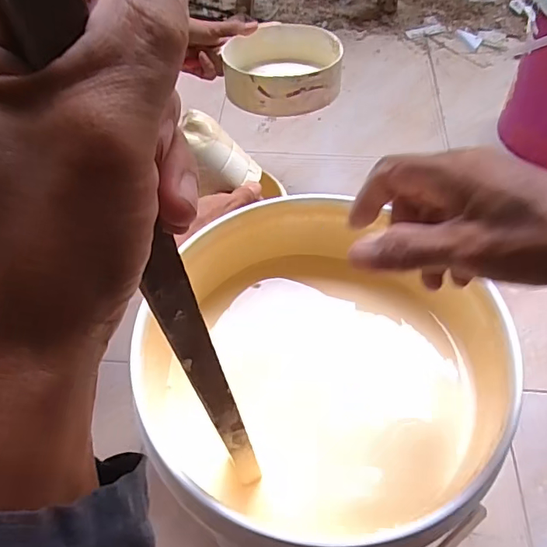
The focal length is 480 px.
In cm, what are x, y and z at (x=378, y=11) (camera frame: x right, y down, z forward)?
(29.6, -73.7, 133.8)

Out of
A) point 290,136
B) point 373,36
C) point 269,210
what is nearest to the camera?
point 269,210

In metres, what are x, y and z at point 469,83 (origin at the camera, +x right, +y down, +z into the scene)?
(0.462, -0.448, 1.122)

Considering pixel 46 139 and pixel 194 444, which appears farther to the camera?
pixel 194 444

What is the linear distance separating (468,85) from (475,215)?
1033mm

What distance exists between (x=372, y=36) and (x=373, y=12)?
0.370ft

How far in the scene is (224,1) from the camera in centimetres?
143.0

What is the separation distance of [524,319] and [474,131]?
480 millimetres

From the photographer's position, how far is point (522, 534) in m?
0.575

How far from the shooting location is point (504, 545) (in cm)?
56.5

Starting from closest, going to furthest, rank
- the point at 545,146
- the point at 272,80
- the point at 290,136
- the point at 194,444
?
1. the point at 194,444
2. the point at 272,80
3. the point at 545,146
4. the point at 290,136

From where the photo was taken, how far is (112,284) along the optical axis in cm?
13.6

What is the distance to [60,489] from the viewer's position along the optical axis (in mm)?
141

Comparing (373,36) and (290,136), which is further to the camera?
(373,36)

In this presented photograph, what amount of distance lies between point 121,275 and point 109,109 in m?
0.045

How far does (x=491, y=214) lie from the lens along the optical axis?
235 millimetres

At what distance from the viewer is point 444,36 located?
126.3 cm

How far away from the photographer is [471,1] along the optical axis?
1351 millimetres

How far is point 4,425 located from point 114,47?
103 mm

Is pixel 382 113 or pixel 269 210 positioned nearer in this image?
pixel 269 210

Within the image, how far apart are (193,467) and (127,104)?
0.308m

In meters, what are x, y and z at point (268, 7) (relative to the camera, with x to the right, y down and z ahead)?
(-0.015, -0.767, 1.372)

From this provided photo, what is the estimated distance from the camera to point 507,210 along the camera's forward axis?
23.1 centimetres
